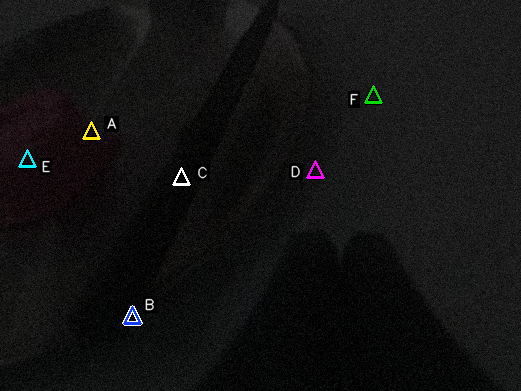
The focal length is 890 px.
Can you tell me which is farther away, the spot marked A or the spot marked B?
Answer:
The spot marked A
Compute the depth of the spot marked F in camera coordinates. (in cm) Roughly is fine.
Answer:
42 cm
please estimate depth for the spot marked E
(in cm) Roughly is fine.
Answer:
42 cm
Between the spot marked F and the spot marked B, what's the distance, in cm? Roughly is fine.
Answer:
16 cm
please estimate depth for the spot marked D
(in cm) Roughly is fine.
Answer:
39 cm
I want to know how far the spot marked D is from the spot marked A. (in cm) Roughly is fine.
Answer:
12 cm
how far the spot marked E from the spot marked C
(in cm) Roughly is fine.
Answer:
8 cm
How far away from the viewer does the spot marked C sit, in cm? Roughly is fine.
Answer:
40 cm
